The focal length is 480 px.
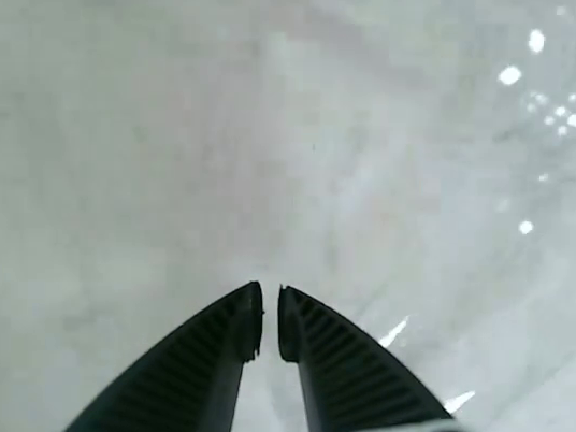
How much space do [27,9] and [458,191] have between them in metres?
0.127

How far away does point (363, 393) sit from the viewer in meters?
0.091

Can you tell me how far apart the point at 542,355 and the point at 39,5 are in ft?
0.575

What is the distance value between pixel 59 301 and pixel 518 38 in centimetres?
14.9

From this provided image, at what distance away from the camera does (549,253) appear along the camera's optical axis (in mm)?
146

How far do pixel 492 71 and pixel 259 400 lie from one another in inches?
4.62

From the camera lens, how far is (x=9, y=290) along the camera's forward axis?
0.444ft

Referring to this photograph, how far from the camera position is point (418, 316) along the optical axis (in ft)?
0.476

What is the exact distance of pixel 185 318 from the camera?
0.459 feet

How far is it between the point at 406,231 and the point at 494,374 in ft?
0.177

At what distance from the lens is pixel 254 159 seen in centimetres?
13.7

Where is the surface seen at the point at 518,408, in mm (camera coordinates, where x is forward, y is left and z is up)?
(151, -73, -61)

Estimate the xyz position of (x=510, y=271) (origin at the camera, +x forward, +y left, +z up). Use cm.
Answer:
(14.6, -6.7, -1.7)

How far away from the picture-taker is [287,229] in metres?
0.139

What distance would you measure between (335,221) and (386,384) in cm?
5.6

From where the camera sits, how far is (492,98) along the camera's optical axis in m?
0.139

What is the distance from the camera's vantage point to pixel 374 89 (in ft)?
0.448

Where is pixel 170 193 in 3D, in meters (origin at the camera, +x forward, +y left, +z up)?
(0.136, 0.033, 0.006)
